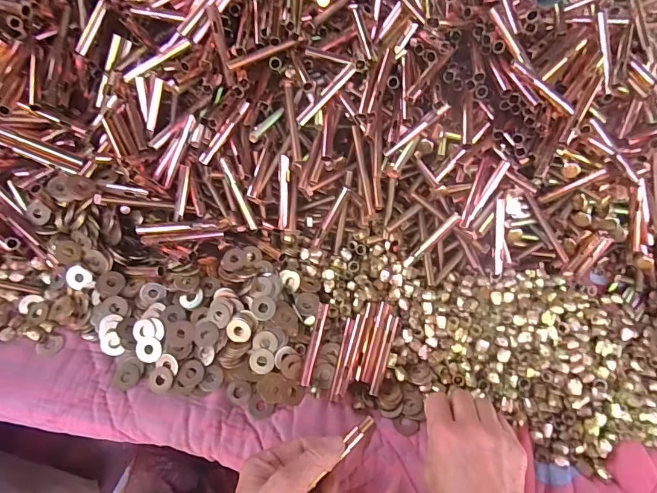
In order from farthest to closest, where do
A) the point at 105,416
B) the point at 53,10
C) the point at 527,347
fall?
the point at 53,10 > the point at 527,347 > the point at 105,416

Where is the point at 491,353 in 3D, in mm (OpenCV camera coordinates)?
(169, 111, 433)

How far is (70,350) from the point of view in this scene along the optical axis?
42.1 cm

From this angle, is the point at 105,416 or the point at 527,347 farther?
the point at 527,347

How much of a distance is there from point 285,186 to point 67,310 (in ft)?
0.863

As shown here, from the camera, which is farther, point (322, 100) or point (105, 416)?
point (322, 100)

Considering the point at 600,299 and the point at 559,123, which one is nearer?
the point at 559,123

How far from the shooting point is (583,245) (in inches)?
19.54

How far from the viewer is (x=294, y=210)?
0.479m

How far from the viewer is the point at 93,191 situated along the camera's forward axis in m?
0.441

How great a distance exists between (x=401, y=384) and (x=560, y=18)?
444 millimetres

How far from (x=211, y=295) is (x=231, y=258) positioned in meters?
0.049

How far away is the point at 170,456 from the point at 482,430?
0.935 ft

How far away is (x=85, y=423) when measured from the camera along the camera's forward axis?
38.8cm

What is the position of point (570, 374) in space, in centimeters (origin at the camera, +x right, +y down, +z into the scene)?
(24.5, 12.9, 42.1)

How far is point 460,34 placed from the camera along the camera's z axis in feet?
1.527

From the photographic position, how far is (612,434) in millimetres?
399

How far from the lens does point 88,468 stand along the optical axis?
84.4 centimetres

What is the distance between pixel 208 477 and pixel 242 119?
1.207 feet

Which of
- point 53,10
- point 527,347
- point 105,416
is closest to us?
point 105,416

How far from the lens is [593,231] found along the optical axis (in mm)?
491

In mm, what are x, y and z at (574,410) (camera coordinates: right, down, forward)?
(241, 161, 410)

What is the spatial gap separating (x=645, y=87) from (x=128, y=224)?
1.948ft
